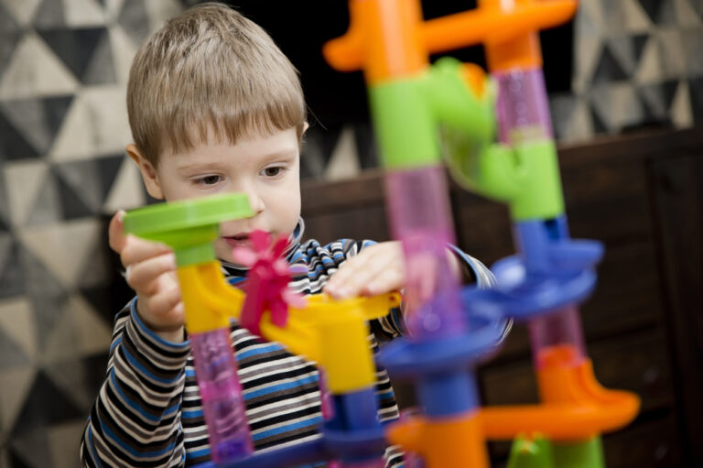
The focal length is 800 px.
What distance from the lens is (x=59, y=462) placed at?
6.78 feet

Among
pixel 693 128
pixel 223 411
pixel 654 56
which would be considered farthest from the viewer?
pixel 654 56

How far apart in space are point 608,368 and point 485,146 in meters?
1.86

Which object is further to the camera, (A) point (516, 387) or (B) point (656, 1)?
(B) point (656, 1)

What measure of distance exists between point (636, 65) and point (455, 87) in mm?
2661

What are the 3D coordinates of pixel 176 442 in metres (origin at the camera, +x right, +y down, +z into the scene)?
(-0.18, 0.22, 0.83)

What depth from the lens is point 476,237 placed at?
79.7 inches

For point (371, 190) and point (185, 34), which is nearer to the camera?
point (185, 34)

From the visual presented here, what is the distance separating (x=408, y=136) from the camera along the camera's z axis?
0.41 meters

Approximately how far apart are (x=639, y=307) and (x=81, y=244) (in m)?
1.52

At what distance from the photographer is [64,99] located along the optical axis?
2.10m

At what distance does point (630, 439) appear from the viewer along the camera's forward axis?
2.16 m

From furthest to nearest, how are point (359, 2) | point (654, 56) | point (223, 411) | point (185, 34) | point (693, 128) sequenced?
point (654, 56), point (693, 128), point (185, 34), point (223, 411), point (359, 2)

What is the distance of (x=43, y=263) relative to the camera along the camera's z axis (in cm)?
207

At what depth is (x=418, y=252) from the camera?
422 mm

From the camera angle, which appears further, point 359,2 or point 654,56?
point 654,56

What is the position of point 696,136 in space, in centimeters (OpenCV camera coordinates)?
(101, -29, 235)

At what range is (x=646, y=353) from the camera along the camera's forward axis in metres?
2.23

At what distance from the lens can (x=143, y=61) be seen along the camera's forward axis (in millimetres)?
922

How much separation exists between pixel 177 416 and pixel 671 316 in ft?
6.16

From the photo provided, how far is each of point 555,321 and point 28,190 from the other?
185cm

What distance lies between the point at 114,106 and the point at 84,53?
16 centimetres

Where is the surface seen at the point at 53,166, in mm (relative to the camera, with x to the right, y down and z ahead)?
(-773, -176, 2088)
